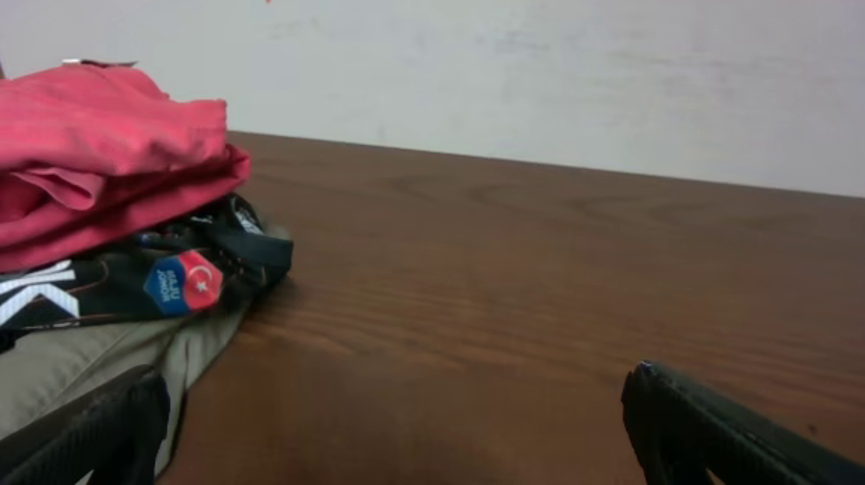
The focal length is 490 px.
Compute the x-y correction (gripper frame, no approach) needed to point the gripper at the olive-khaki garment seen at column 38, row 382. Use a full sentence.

The sideways and vertical offset from the gripper's axis to the olive-khaki garment seen at column 38, row 382 is 160 mm to the left and 88 mm down.

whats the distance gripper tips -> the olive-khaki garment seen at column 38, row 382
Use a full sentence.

The olive-khaki garment seen at column 38, row 382 is located 202 mm from the end effector's fingertips.

